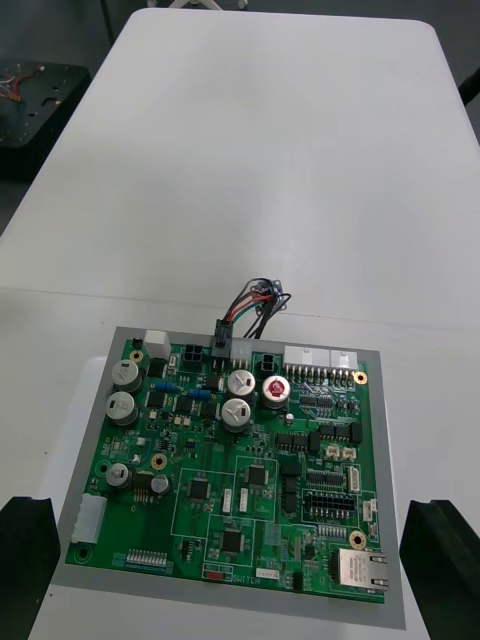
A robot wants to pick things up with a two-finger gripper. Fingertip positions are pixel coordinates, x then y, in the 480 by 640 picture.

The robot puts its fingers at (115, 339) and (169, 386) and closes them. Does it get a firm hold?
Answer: No

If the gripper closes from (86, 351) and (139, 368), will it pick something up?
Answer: No

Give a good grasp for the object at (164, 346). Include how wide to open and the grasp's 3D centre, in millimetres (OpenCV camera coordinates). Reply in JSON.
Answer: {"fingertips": [[156, 370], [163, 327]], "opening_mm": 34, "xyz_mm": [-52, 19, 275]}

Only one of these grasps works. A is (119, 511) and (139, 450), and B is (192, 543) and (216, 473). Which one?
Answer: A

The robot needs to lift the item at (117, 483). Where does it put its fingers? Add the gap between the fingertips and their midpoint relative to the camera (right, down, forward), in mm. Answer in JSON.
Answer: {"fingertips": [[97, 470], [182, 496]], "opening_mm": 54, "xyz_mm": [-56, 96, 232]}

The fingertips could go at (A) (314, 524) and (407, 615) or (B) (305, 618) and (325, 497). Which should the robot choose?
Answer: A

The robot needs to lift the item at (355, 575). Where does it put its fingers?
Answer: [[355, 527], [357, 612]]

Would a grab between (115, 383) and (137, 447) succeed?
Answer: No

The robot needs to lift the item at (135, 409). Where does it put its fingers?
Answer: [[87, 407], [161, 418]]

